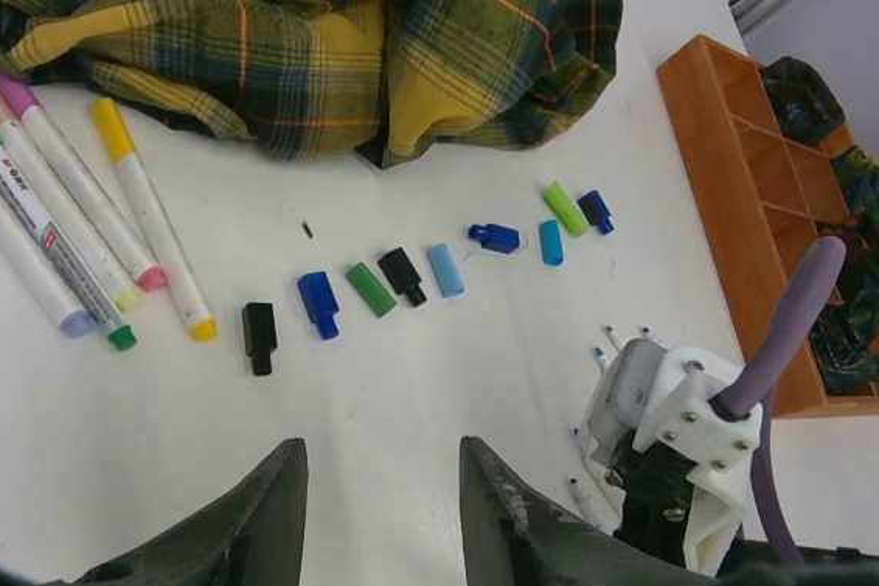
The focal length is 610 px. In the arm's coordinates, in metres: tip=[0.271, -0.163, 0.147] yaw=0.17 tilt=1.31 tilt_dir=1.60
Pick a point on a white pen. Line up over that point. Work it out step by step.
White pen: at (66, 163)
Where the gripper would land: (232, 524)
Offset right in the image: about -0.092 m
Offset up in the image: about 0.145 m
Image right, in the arm's axes = (cos(yaw), sin(yaw)) = (cos(0.17), sin(0.17)) = (0.986, 0.169)
Image up, in the arm's axes = (-sin(yaw), cos(yaw)) = (-0.169, 0.986)
Move = offset right * image right + offset up * image up = -0.092 * (0.986, 0.169) + 0.145 * (-0.169, 0.986) = (-0.115, 0.127) m
New position = tip + move = (0.271, -0.163) + (-0.115, 0.127) = (0.156, -0.036) m
Distance to move = sqrt((-0.115)^2 + 0.127^2) = 0.171 m
Lined up already (within 0.02 m)? 0.171 >= 0.02, so no
